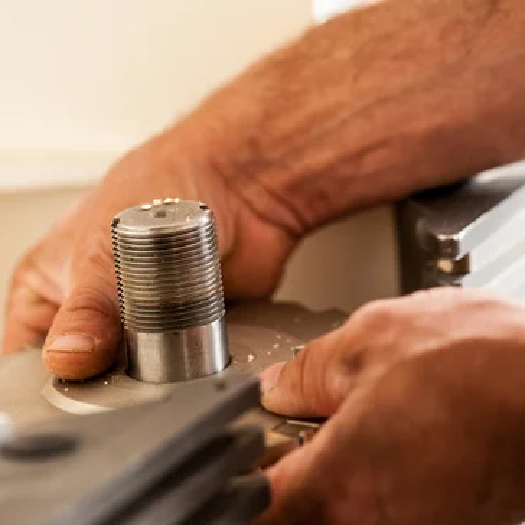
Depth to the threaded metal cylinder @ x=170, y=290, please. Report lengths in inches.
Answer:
19.7 in.
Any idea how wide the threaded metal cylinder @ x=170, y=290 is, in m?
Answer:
0.031 m.
